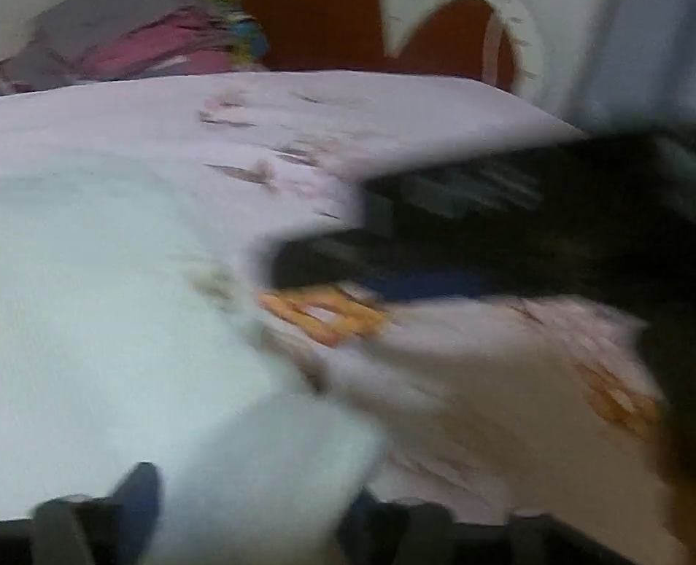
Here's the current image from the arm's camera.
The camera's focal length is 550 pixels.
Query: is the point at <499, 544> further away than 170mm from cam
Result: Nope.
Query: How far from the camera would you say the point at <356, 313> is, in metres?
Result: 0.276m.
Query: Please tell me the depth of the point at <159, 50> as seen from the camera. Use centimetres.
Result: 121.4cm.
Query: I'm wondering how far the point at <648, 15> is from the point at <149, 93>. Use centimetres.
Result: 86.5cm.
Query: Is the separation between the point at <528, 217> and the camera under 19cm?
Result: Yep.
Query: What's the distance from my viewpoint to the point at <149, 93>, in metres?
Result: 0.472m.
